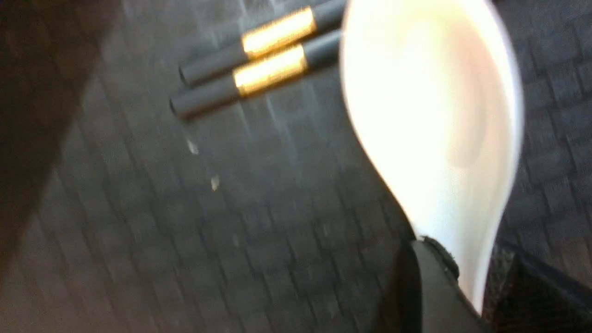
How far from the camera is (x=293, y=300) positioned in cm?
12.3

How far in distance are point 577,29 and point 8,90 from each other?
0.507ft

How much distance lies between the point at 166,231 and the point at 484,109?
0.095 m

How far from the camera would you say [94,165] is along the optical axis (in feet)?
0.385

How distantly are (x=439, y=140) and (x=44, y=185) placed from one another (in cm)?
11.1

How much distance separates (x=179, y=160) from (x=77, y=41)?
0.041 meters

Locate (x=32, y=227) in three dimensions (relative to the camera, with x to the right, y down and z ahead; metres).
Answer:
(-0.076, 0.016, 0.120)

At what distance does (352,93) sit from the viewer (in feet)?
0.375

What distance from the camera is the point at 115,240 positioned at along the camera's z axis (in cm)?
12.0

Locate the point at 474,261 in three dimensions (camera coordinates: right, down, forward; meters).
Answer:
(0.048, 0.025, 0.115)

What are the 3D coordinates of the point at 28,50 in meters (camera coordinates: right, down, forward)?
(-0.072, -0.033, 0.113)

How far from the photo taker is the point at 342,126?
11.5cm

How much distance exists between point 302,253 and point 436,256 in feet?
0.121

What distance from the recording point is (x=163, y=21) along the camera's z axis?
0.365ft

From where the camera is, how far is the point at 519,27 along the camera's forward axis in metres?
0.111

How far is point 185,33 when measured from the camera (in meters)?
0.112

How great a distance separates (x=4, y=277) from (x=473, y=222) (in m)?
0.136

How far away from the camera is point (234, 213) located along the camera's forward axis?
11.9cm
